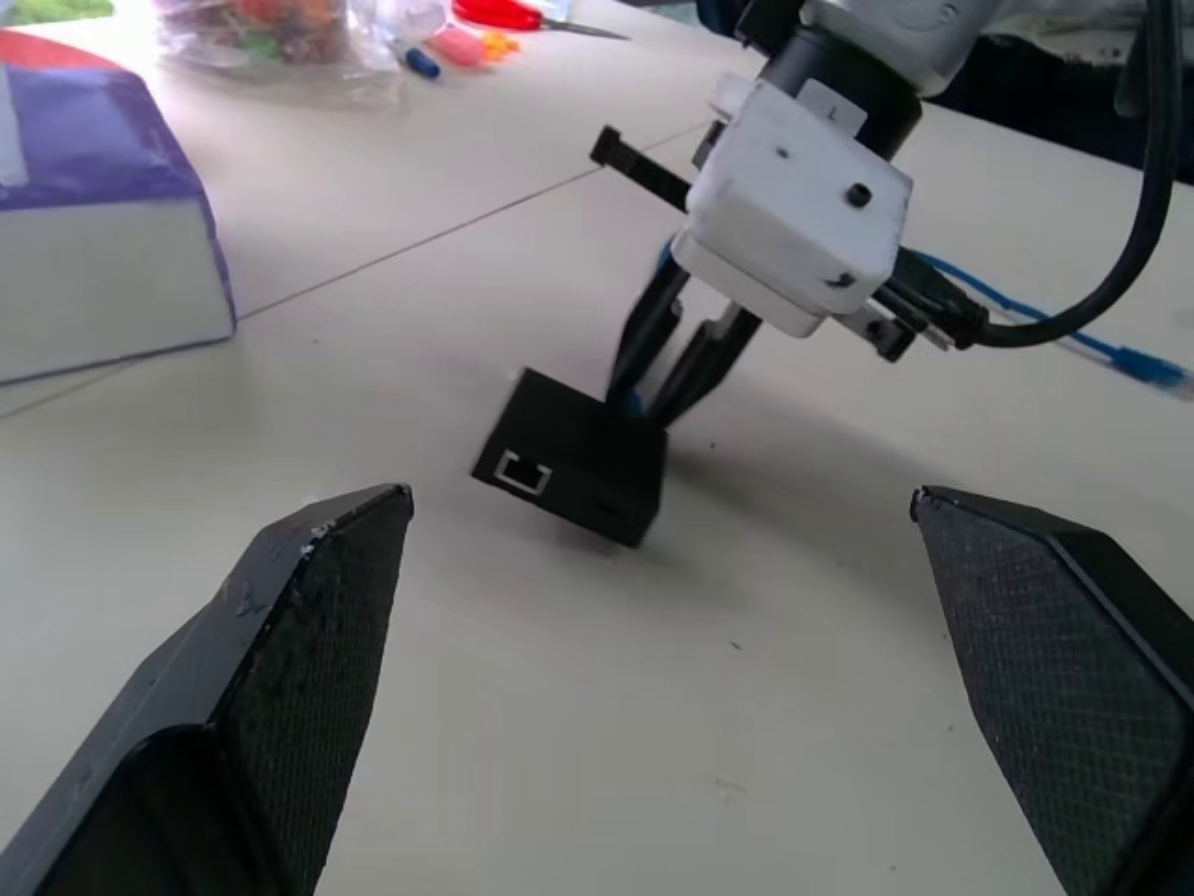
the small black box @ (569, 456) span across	4.8 centimetres.
